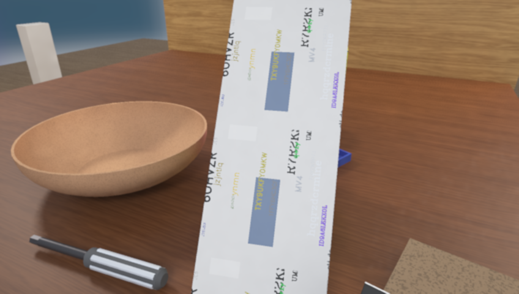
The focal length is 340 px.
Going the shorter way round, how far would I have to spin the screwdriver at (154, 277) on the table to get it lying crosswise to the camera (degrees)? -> 20
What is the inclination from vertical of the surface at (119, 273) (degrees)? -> 23
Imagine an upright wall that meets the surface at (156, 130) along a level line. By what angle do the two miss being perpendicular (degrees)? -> 38
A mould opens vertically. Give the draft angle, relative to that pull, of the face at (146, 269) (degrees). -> 83
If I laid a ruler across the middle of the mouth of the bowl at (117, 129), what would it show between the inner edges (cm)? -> 21
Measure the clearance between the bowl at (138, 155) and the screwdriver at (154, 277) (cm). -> 5
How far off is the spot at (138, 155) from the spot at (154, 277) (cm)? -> 24
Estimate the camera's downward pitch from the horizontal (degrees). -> 26
